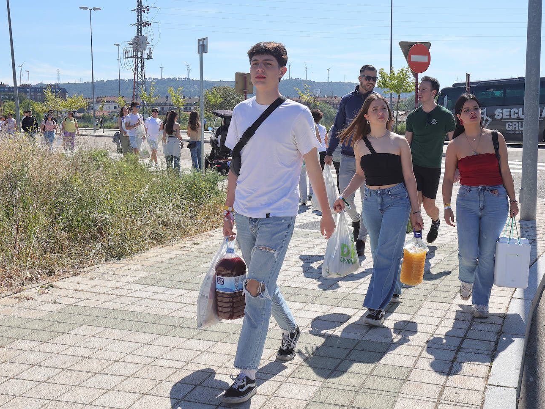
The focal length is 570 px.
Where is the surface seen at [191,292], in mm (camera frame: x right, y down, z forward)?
(-731, 799, 5179)

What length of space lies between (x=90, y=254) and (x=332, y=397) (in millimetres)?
3875

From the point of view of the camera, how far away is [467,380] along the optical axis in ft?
11.1

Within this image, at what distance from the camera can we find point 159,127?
15027mm

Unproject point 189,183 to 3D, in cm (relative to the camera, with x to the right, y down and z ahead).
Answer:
(-135, -34, 931)

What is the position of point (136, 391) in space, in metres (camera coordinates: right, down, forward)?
(-0.77, 1.05, 3.22)

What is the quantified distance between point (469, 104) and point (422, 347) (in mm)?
2040

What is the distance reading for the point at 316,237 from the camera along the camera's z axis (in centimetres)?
779

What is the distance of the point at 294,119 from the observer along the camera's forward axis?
3.13 m

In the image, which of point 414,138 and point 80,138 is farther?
point 80,138

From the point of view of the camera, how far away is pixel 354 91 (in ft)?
22.0

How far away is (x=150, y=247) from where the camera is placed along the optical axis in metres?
7.07

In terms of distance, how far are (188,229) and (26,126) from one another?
49.8ft

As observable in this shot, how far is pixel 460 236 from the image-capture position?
475 cm

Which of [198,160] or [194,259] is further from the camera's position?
[198,160]

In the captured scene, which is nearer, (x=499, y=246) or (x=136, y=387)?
(x=136, y=387)

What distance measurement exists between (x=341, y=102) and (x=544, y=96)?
922 inches

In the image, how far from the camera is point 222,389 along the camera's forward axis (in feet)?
10.8

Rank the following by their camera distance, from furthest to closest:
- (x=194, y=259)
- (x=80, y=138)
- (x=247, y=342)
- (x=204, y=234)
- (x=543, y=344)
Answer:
(x=80, y=138), (x=204, y=234), (x=194, y=259), (x=543, y=344), (x=247, y=342)

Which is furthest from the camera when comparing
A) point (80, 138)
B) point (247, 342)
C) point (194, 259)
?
point (80, 138)

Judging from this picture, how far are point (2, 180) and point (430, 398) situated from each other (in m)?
5.57

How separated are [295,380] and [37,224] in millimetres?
3971

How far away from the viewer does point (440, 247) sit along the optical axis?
7033 millimetres
